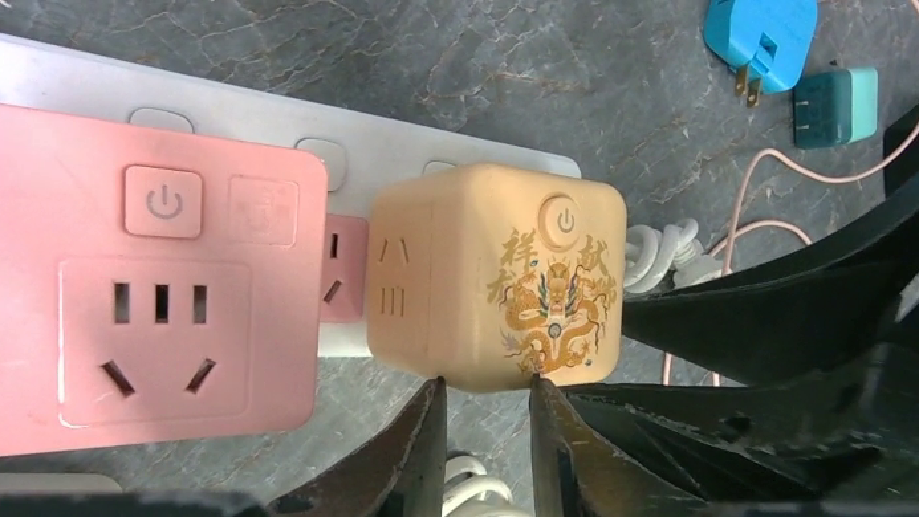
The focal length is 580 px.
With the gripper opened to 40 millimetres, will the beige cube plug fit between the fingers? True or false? False
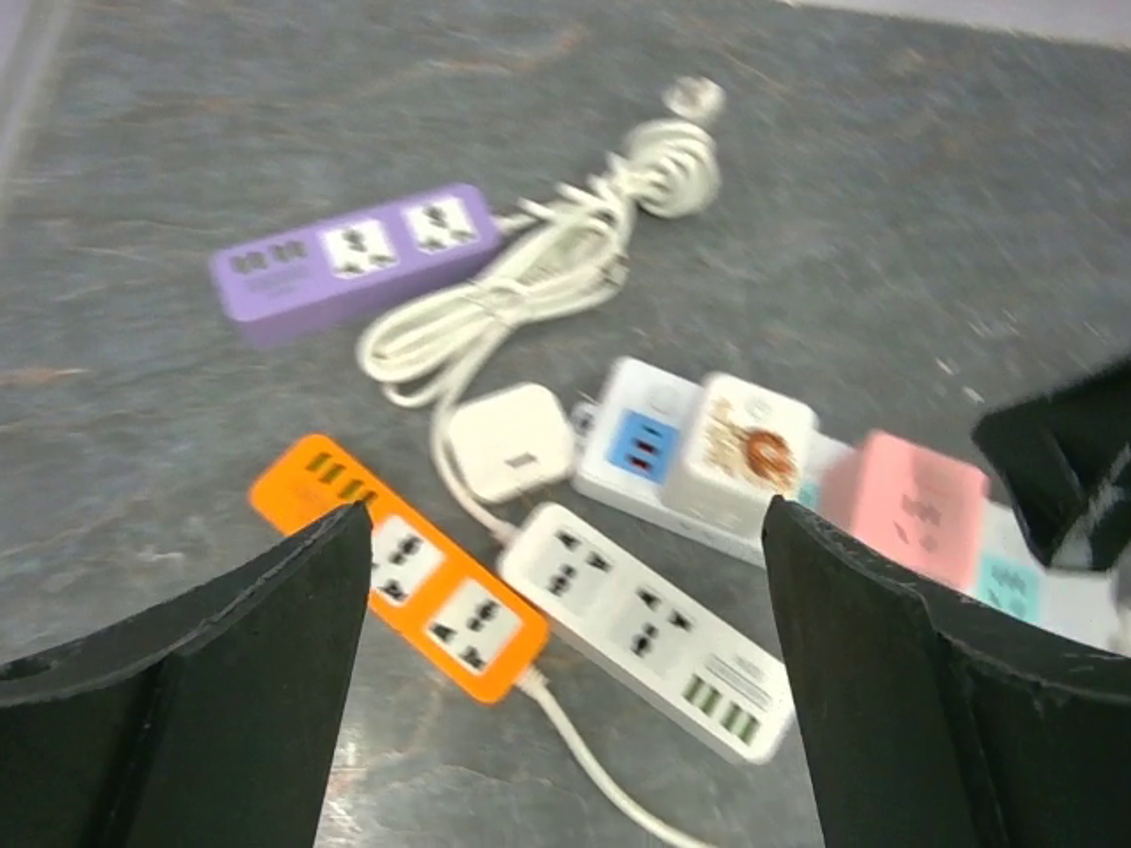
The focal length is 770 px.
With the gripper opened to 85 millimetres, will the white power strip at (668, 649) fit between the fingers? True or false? True
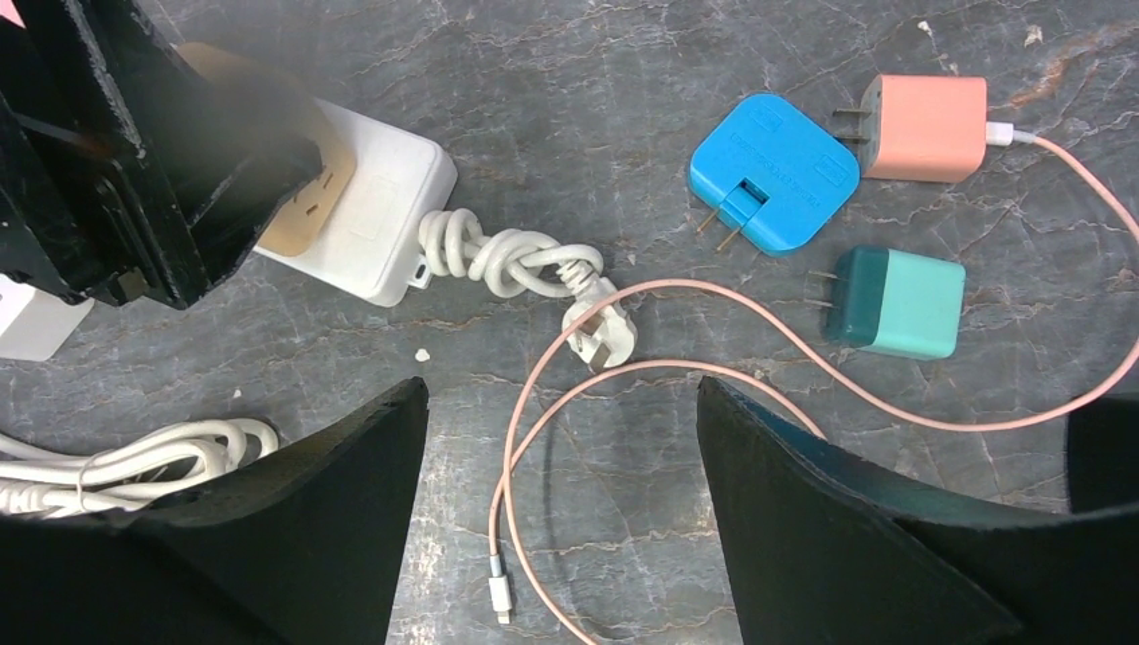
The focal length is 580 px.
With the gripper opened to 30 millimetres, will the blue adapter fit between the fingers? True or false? False
